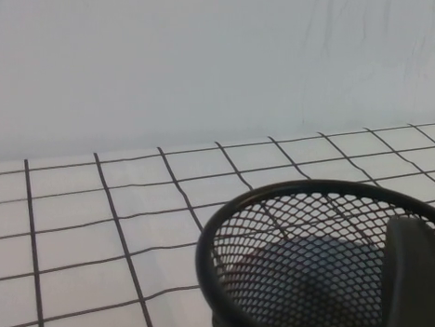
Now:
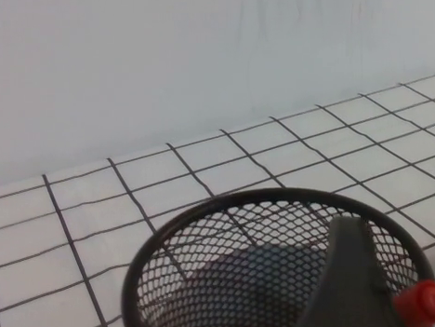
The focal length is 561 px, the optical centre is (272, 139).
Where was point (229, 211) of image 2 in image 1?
[297, 196]
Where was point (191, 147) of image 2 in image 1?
[239, 149]
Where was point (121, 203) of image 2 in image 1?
[167, 190]
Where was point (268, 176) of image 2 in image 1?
hidden
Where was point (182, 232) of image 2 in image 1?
[252, 208]
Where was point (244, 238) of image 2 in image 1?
[307, 226]
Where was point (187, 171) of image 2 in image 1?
[233, 171]
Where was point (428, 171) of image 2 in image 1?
out of view
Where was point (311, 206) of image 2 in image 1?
[379, 204]
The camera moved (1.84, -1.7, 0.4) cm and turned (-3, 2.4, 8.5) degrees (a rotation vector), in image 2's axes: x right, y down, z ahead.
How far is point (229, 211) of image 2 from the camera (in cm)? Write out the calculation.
Match in image 1: (297, 196)
Lens distortion: small
Corrected for the turn = (297, 196) rotated by (3, -2.4, -8.5) degrees = (279, 164)
Parallax in x = 279 - 229 = 50 px
Pixels from centre = 279 - 272 = 7 px
Depth = (focal length * move right - pixels from centre * move ahead) / parallax = (561 * 1.84 - 7 * 0.4) / 50 = (1032.24 - 2.8) / 50 = 1029.44 / 50 = 20.6 cm
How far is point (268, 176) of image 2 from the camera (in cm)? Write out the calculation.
Match in image 1: hidden, so can't triangulate
Depth by eye ~ 41.9 cm
